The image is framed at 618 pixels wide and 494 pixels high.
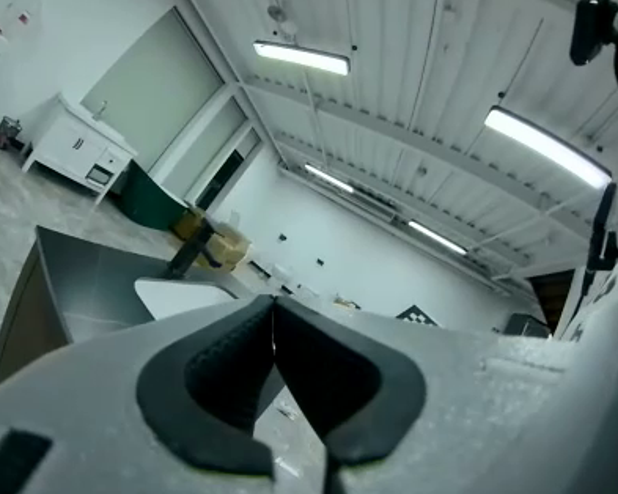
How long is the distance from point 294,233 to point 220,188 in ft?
6.76

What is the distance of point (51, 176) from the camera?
5.378 feet

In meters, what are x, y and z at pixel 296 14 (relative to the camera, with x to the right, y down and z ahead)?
(-0.047, -2.327, 1.689)

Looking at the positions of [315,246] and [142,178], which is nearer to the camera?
[142,178]

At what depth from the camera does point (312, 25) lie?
1.76 m

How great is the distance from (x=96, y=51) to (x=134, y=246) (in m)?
2.31

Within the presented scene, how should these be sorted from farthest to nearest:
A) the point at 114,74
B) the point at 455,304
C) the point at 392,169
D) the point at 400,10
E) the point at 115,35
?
the point at 455,304 → the point at 392,169 → the point at 114,74 → the point at 115,35 → the point at 400,10

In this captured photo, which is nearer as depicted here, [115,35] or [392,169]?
[115,35]

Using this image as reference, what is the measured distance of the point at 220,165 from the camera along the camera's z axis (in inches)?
169.31

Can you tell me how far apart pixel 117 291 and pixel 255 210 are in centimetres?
586.7

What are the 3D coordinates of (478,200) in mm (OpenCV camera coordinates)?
(2534, -551, 3204)

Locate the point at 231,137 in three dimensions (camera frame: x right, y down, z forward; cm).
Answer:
(-155.4, -218.5, 428.7)

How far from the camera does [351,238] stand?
18.098ft

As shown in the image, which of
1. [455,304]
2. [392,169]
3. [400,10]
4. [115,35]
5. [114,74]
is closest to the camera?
[400,10]

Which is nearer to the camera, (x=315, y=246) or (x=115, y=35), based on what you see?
(x=115, y=35)

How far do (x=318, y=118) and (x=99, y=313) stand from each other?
12.102 feet

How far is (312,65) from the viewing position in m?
1.93

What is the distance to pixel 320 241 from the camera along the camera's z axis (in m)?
5.62

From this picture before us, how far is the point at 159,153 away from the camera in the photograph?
3.14 meters

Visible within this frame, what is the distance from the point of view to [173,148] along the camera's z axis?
10.488 feet

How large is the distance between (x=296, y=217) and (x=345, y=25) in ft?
14.55

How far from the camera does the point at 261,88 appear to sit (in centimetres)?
320.3

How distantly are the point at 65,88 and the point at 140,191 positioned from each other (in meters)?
1.59
